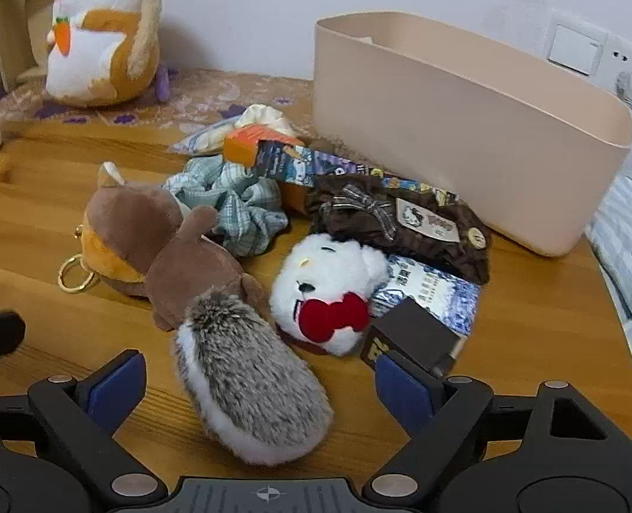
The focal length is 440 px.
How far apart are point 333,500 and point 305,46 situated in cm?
57.6

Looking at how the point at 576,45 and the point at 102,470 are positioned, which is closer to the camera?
the point at 102,470

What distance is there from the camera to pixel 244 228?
272 mm

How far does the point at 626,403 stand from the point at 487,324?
12.3 centimetres

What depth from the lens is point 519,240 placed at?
0.334 m

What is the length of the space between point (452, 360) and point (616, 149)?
191 mm

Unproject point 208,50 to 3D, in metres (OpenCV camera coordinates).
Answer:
(-0.146, -0.290, 0.556)

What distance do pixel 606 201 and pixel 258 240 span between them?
16.07 inches

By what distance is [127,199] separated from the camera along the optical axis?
21.0cm

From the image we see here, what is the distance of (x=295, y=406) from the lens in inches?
7.00

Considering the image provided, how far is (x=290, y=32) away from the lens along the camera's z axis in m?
0.526

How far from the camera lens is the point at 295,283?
0.226 metres

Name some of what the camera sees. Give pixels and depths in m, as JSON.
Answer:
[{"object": "table", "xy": [35, 208], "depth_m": 0.307}, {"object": "beige oblong container", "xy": [477, 136], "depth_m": 0.305}, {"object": "brown fabric pouch", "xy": [400, 219], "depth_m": 0.267}, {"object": "white cat plush", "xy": [322, 283], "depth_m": 0.222}, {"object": "plaid scrunchie", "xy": [247, 200], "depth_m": 0.278}, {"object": "brown squirrel plush", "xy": [175, 247], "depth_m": 0.219}]

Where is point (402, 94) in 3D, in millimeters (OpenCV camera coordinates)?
(70, -126, 324)

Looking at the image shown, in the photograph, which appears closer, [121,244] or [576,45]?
[121,244]

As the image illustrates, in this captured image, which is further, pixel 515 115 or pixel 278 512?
pixel 515 115

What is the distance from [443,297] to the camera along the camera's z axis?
257mm

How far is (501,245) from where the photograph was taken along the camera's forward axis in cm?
34.2
